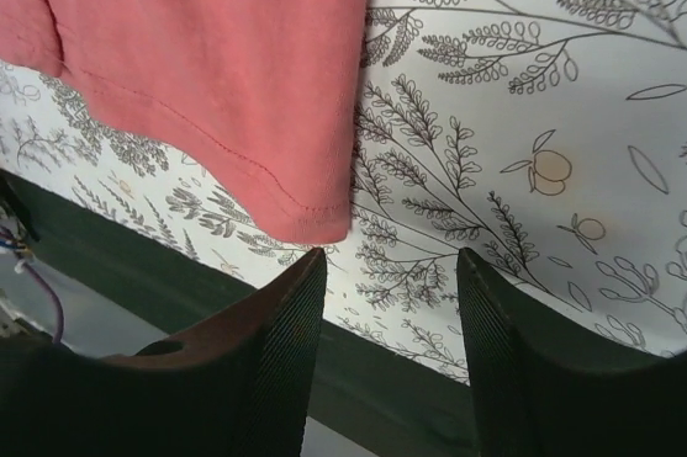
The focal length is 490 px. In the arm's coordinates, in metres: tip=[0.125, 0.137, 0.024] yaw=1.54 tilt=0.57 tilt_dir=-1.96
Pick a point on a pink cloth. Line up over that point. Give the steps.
Pink cloth: at (201, 16)
Going straight down, the gripper lands at: (414, 228)
Offset right in the picture ≈ -0.070 m
Offset up in the picture ≈ 0.059 m
Picture right, in the arm's axes = (cos(yaw), sin(yaw)) = (cos(1.54), sin(1.54)) = (0.031, 1.000)
Picture up, in the arm's axes = (-sin(yaw), cos(yaw)) = (-1.000, 0.031)
Move = offset right * picture right + offset up * picture up = -0.070 * (0.031, 1.000) + 0.059 * (-1.000, 0.031) = (-0.061, -0.068) m
Goal = tip + move = (0.125, 0.137) + (-0.061, -0.068) = (0.064, 0.069) m
Distance to move = sqrt((-0.061)^2 + (-0.068)^2) = 0.091 m
Already lined up (within 0.02 m)? 0.091 >= 0.02, so no
